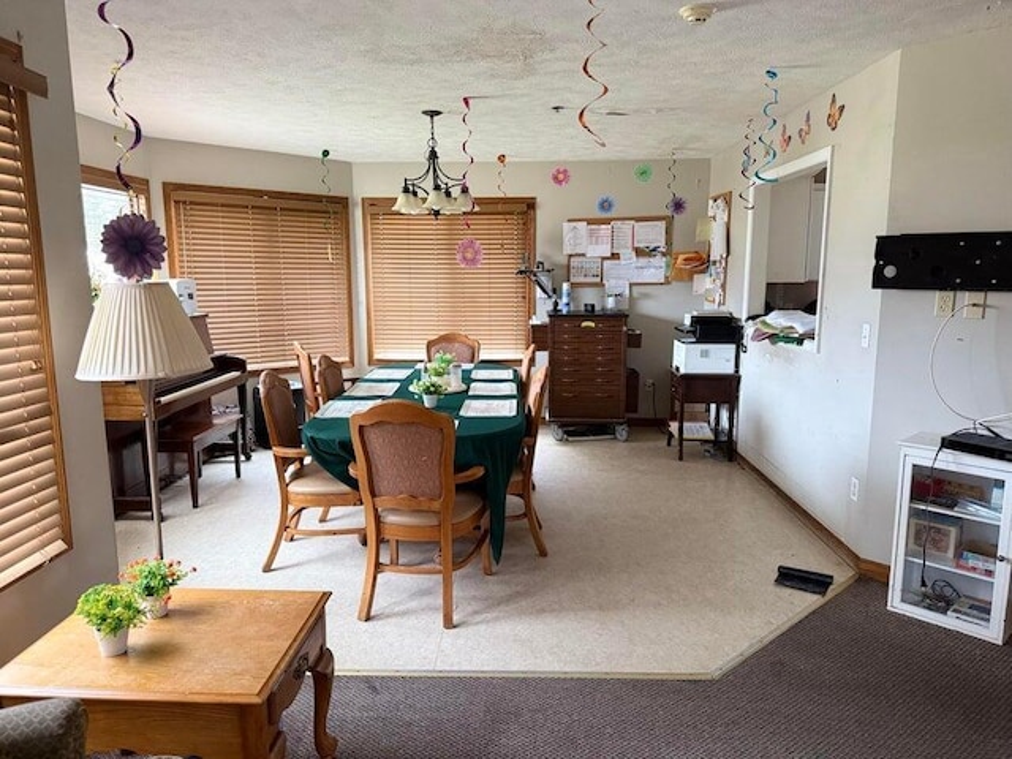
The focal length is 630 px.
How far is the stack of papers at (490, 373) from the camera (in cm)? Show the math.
Edges: (471, 374), (514, 374)
Physical span ≈ 29.3 cm
Span in the image = 514 - 471 = 43 px
Depth = focal length * physical span / span in the image = 630 * 29.3 / 43 = 429.3 cm
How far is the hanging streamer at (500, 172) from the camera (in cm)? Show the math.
Edges: (501, 153), (501, 196)
Physical span ≈ 38.8 cm
Span in the image = 196 - 153 = 43 px
Depth = focal length * physical span / span in the image = 630 * 38.8 / 43 = 568.5 cm
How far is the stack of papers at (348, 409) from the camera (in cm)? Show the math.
Edges: (315, 416), (382, 401)
Physical span ≈ 36.0 cm
Span in the image = sqrt((382 - 315)^2 + (416 - 401)^2) = 69 px
Depth = focal length * physical span / span in the image = 630 * 36.0 / 69 = 328.7 cm
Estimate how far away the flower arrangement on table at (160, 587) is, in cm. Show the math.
Edges: (183, 564), (147, 616)
Physical span ≈ 15.8 cm
Span in the image = sqrt((183 - 147)^2 + (616 - 564)^2) = 63 px
Depth = focal length * physical span / span in the image = 630 * 15.8 / 63 = 158.0 cm
